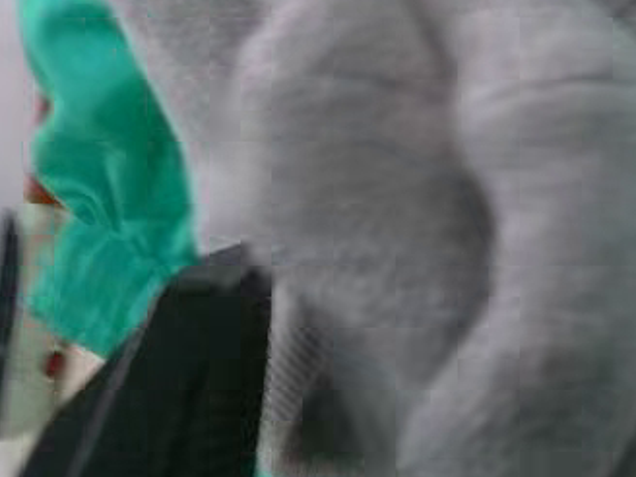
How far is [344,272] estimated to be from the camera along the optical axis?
7.3 cm

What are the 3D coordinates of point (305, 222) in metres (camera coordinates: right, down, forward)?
(-0.001, -0.002, 0.073)

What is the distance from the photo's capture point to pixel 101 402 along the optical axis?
7.0 cm

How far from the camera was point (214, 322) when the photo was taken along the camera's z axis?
0.071 m

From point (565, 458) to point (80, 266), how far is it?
0.133 metres

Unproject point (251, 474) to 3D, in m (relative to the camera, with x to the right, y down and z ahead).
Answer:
(-0.007, 0.025, 0.080)

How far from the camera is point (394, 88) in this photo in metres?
0.065

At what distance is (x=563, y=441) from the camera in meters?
0.061

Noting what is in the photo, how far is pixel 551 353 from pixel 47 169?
0.139 metres

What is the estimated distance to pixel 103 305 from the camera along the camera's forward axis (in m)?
0.172

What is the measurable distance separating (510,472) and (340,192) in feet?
0.093

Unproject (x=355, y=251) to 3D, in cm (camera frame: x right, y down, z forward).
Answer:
(0.4, 0.1, 7.1)

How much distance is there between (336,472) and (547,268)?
0.045 m

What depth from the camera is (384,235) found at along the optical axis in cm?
6.9

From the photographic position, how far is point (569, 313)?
58 millimetres

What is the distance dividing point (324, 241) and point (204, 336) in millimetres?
14

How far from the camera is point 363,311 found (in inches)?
2.87

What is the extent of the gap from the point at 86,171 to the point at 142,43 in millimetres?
81
